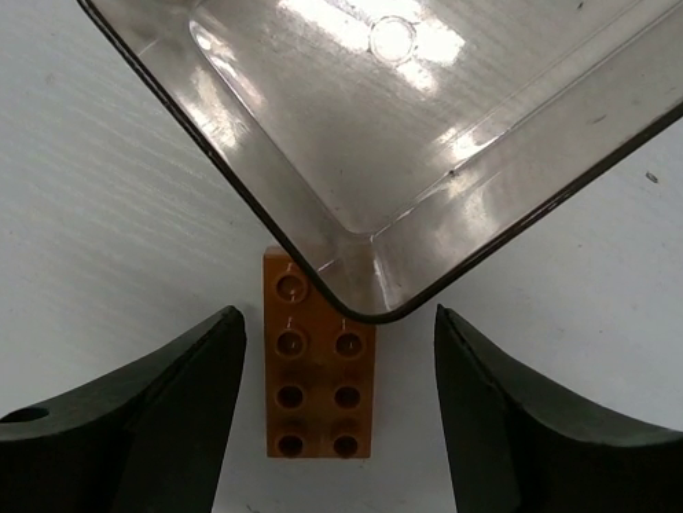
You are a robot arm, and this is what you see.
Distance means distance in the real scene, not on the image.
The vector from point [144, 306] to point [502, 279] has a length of eleven centimetres.
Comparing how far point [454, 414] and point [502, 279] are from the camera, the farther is point [502, 279].
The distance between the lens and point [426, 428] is seventeen centimetres.
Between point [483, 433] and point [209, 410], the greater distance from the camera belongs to point [209, 410].
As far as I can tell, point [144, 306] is sixteen centimetres from the camera.
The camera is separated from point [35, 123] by fourteen centimetres.
